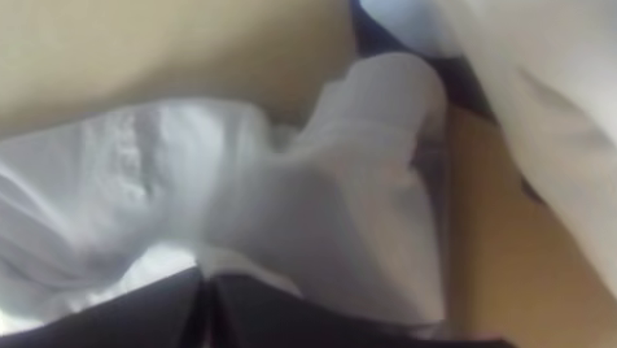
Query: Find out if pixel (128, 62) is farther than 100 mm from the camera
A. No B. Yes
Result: B. Yes
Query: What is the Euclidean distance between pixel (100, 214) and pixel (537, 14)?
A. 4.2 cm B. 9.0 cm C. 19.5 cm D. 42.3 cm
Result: C. 19.5 cm
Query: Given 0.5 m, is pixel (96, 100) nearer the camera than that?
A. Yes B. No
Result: A. Yes
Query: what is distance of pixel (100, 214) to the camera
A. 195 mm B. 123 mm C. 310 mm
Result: A. 195 mm
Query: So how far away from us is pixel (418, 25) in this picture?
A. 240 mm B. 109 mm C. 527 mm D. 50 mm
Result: B. 109 mm
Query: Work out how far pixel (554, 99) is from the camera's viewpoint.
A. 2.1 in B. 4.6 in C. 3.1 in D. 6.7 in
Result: C. 3.1 in
